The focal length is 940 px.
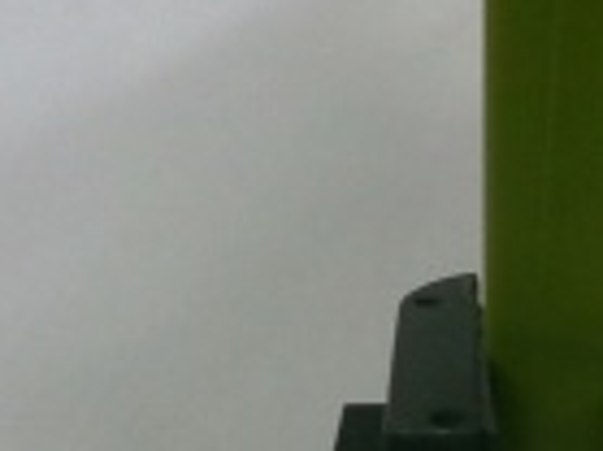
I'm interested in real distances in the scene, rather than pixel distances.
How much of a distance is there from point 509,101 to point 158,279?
14.6cm

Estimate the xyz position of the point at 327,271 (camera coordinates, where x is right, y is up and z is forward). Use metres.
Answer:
(0.006, -0.010, 0.209)

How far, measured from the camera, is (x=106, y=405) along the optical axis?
19.0 cm

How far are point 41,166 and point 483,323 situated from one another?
0.538 ft

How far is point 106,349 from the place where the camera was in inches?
7.83

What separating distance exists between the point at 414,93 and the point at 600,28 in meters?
0.18

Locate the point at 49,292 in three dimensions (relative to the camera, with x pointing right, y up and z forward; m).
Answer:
(-0.052, -0.015, 0.210)

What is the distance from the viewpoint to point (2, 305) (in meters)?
0.21

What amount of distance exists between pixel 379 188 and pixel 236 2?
0.08 meters

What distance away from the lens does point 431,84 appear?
248 mm

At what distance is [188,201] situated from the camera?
225mm

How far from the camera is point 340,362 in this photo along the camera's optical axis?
0.632 ft

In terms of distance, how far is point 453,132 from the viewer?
0.23m

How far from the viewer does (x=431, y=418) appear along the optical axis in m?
0.08

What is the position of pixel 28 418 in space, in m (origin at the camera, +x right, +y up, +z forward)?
(-0.051, -0.037, 0.190)

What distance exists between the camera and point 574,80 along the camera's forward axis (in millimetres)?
70

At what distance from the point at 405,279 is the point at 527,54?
0.14 meters
